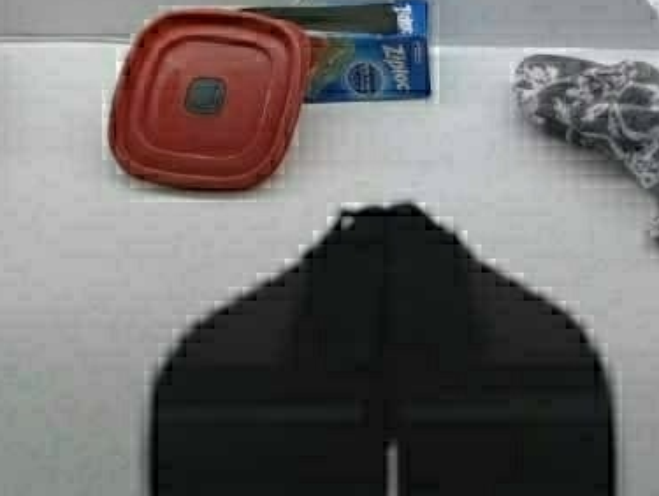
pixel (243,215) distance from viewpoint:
774 millimetres.
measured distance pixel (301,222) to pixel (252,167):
58 millimetres.
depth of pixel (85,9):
940 millimetres.
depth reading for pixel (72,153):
848 millimetres.
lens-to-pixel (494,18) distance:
867 millimetres.
